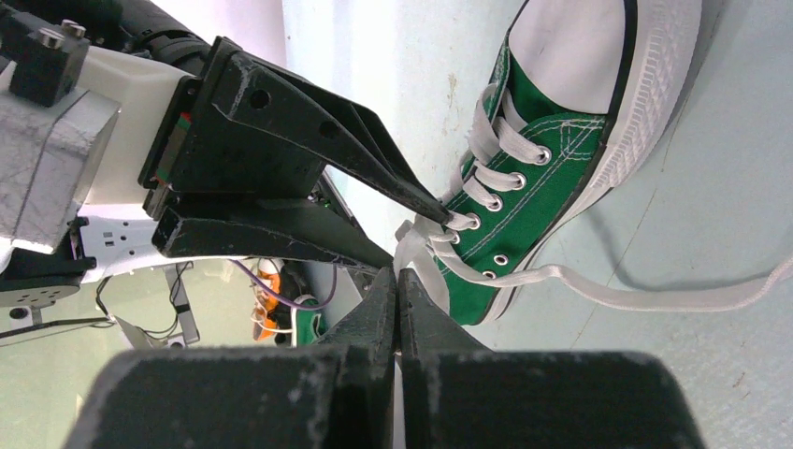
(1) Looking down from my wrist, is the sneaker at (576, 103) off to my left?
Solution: No.
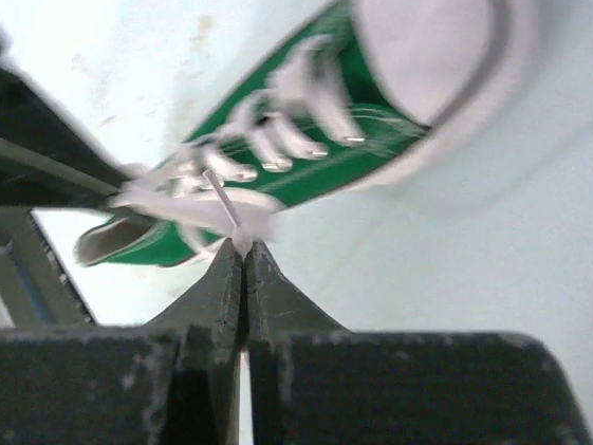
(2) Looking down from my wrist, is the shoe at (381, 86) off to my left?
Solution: No.
